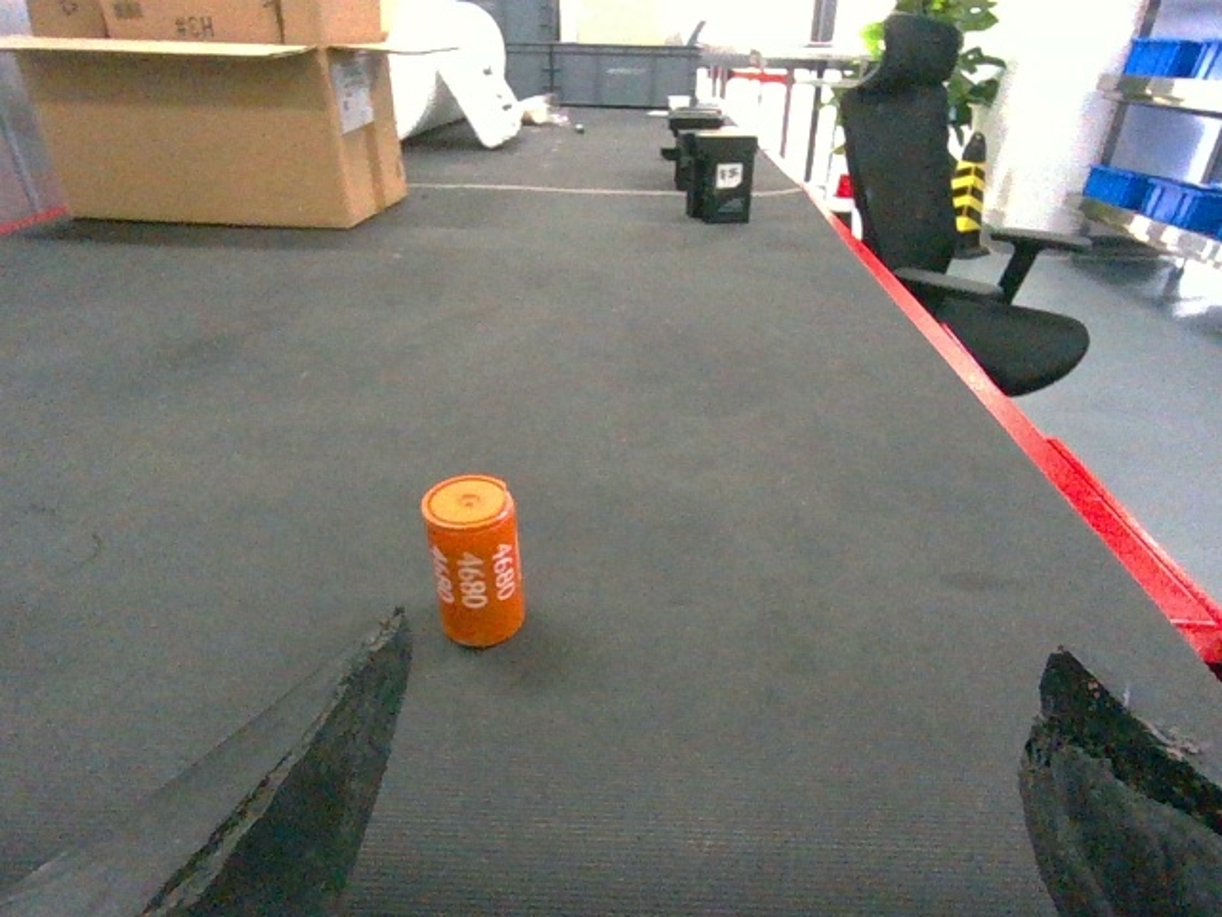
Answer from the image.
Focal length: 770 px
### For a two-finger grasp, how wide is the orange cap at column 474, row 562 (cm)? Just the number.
4.2

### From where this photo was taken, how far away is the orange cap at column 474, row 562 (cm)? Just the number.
37.2

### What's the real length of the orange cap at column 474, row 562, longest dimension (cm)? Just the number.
8.9

